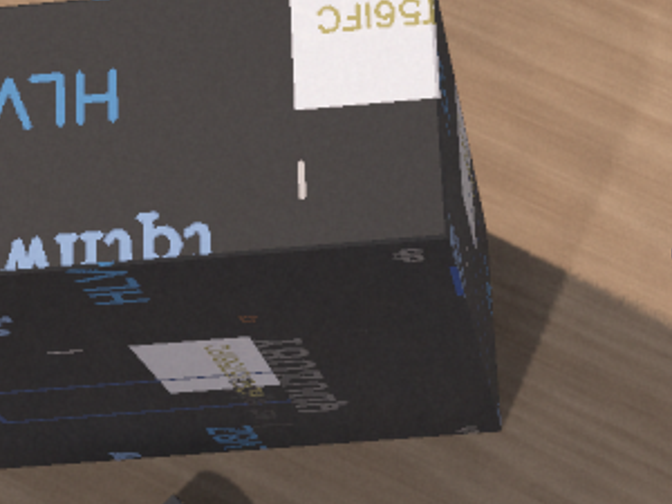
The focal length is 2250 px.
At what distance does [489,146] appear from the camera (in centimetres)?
68.4

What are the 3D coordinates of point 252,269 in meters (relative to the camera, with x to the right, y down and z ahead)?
(-0.018, 0.004, 0.483)

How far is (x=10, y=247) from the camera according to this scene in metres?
0.478

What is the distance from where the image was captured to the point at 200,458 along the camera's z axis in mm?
668

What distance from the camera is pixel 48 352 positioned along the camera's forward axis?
543mm

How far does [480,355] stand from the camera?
22.31 inches

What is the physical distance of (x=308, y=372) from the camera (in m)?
0.576

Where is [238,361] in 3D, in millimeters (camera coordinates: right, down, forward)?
(-24, 27, 561)

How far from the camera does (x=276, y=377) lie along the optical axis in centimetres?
57.9

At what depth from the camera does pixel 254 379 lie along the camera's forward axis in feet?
1.903

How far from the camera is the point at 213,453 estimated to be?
2.191 ft
